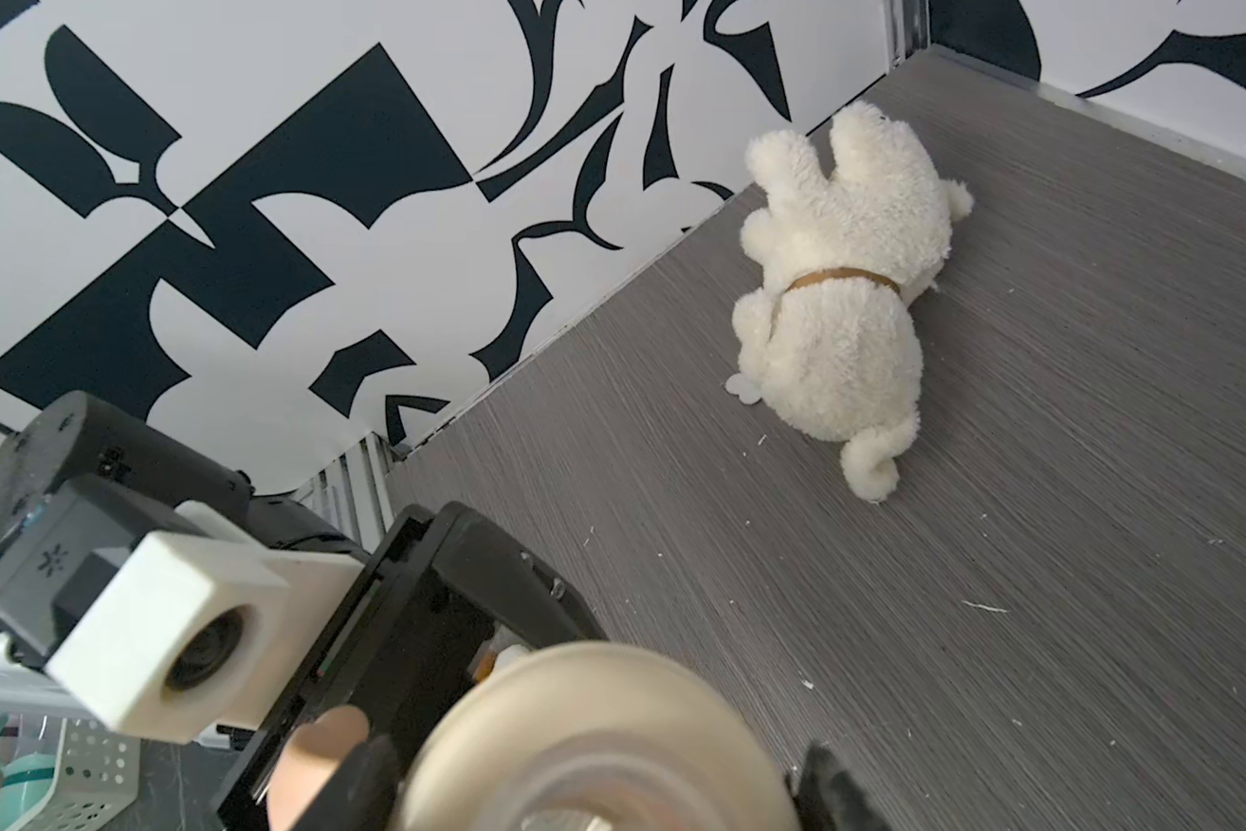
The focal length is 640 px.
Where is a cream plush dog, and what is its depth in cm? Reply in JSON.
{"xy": [846, 240], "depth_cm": 45.4}
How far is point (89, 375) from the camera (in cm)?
57.5
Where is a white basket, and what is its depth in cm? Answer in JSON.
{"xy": [93, 790], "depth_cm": 57.3}
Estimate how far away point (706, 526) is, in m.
0.501
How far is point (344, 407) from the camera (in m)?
0.709
